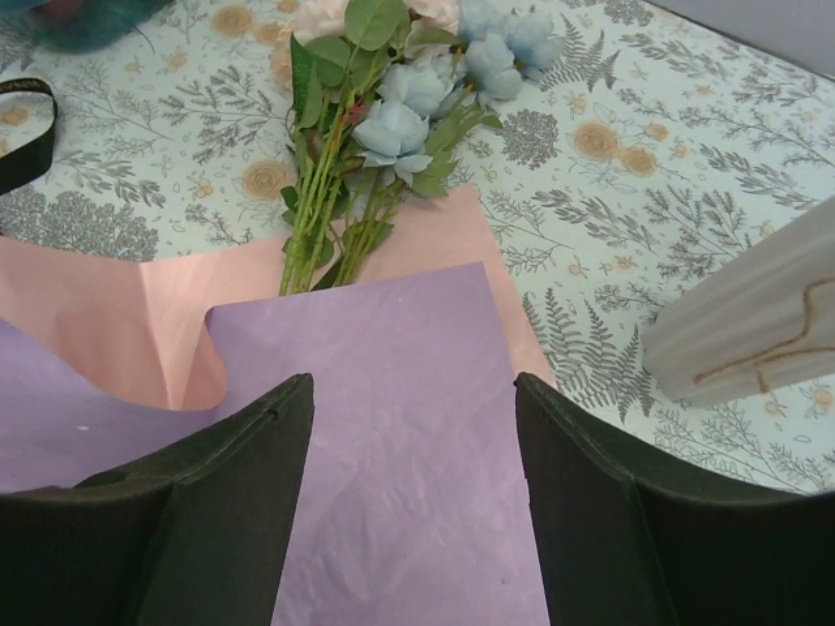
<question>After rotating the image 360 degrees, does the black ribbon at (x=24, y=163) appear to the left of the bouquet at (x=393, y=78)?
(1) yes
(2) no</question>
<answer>(1)</answer>
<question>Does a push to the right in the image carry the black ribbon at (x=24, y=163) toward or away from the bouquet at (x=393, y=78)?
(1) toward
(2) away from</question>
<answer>(1)</answer>
